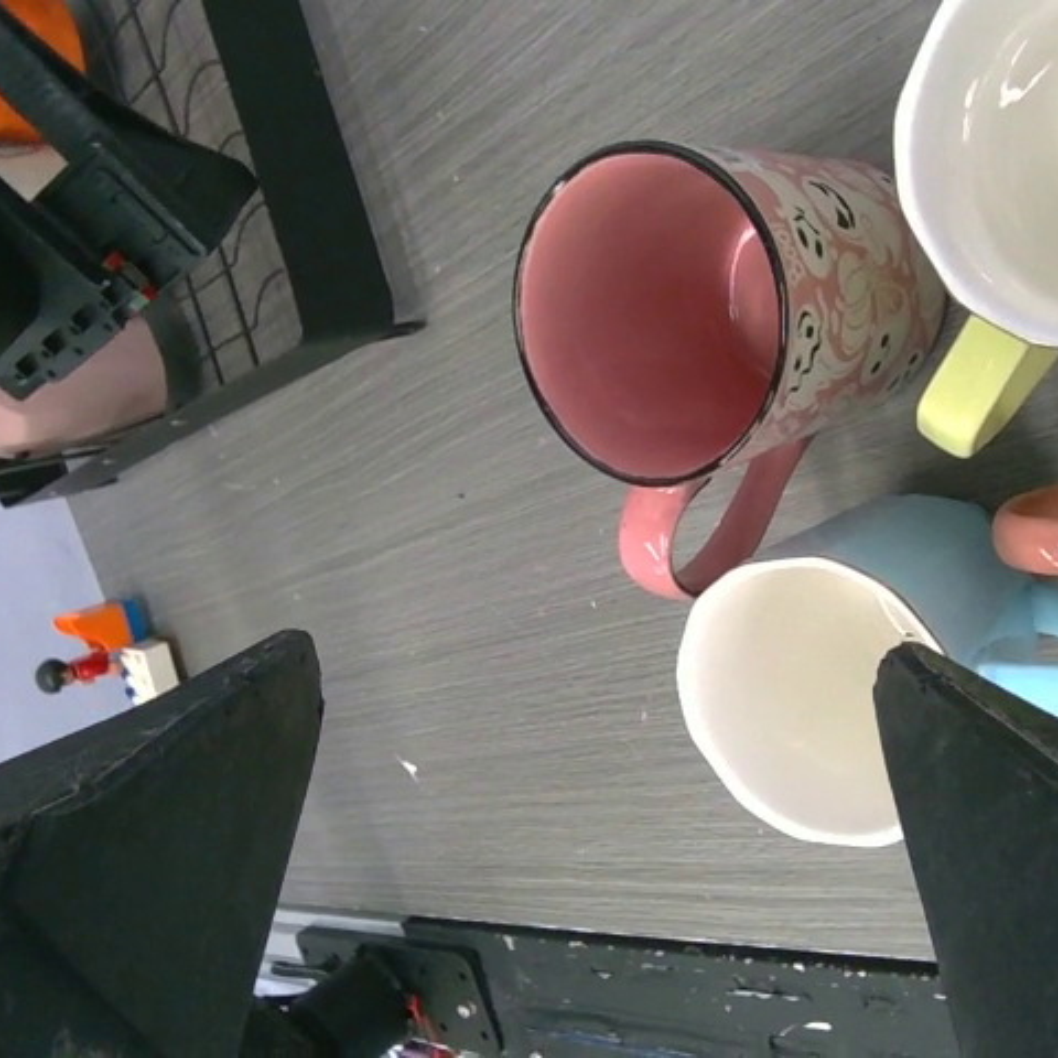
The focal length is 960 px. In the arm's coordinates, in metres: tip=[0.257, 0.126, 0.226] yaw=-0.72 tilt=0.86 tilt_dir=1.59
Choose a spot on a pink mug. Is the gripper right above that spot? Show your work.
Pink mug: pixel (726, 276)
Where the gripper would land: (1005, 450)
Offset right in the image ≈ -0.093 m
Offset up in the image ≈ 0.054 m
Image right, in the arm's axes = (cos(yaw), sin(yaw)) = (cos(-0.72), sin(-0.72)) = (0.752, -0.659)
Image up, in the arm's axes = (-sin(yaw), cos(yaw)) = (0.659, 0.752)
Move = offset right × image right + offset up × image up = -0.093 × (0.752, -0.659) + 0.054 × (0.659, 0.752) = (-0.034, 0.102) m
New position = tip + move = (0.257, 0.126) + (-0.034, 0.102) = (0.223, 0.228) m
Distance to move = √((-0.034)² + 0.102²) = 0.108 m
Lined up (within 0.02 m)? 0.108 ≥ 0.02, so no
